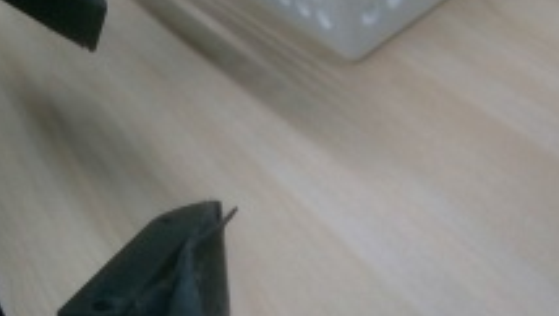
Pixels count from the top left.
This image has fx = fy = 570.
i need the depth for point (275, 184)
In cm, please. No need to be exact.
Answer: around 23 cm
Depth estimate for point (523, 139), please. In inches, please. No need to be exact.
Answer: around 8 in
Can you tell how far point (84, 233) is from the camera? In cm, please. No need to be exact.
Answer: around 24 cm
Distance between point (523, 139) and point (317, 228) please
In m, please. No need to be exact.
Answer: around 0.09 m
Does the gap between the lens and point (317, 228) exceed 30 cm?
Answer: no
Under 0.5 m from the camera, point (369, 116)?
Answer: yes
